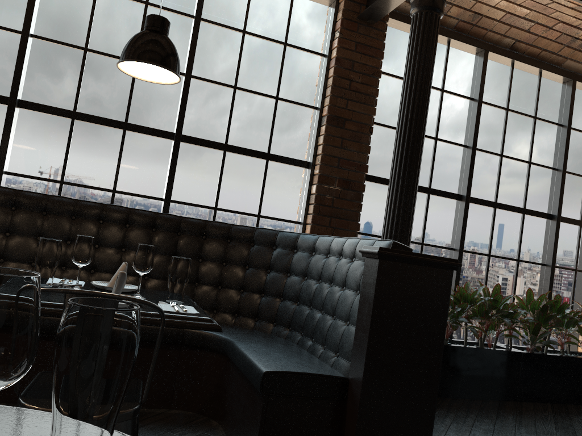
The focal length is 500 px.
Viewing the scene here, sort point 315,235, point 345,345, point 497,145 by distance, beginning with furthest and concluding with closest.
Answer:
1. point 497,145
2. point 315,235
3. point 345,345

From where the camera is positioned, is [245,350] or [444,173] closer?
[245,350]

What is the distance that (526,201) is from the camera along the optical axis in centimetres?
546

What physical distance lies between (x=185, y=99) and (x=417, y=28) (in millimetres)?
1907

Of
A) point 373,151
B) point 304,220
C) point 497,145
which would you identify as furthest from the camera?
point 497,145

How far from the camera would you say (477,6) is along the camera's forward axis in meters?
4.84

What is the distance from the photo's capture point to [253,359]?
253 centimetres

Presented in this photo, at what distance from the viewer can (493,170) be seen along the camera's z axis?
5.33 metres

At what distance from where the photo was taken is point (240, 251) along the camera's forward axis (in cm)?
368

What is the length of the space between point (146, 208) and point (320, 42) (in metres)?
2.20

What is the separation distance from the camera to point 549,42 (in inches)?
208

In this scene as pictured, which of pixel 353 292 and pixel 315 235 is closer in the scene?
pixel 353 292

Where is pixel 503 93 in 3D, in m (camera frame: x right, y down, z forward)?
(2.28, -1.33, 5.39)

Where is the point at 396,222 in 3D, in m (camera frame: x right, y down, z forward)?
(0.72, 0.03, 3.42)

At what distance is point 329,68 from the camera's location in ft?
15.1

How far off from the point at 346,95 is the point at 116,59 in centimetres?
198

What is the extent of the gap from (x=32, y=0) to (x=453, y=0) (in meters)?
3.65

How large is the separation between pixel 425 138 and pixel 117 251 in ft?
10.4

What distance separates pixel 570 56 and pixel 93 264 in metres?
5.22

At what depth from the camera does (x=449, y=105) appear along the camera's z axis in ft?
16.9

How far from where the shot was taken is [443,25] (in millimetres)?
5044

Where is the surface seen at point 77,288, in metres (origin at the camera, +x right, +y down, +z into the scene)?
(-0.94, 0.31, 2.22)

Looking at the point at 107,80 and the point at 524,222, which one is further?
the point at 524,222
